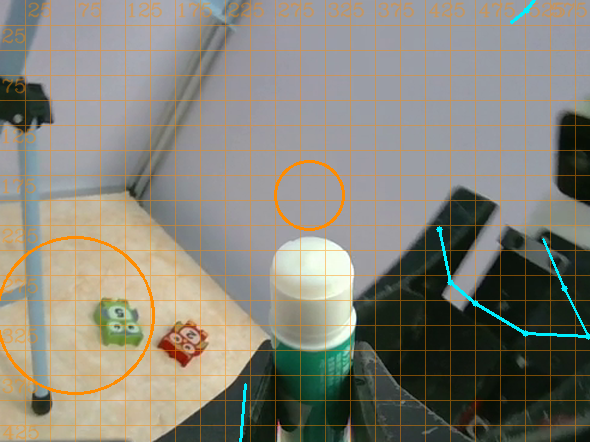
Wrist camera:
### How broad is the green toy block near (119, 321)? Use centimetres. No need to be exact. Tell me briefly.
I'd put it at 5 cm.

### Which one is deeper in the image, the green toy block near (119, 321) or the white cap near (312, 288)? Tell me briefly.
The green toy block, it's more distant.

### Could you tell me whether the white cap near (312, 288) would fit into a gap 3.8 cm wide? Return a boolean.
True

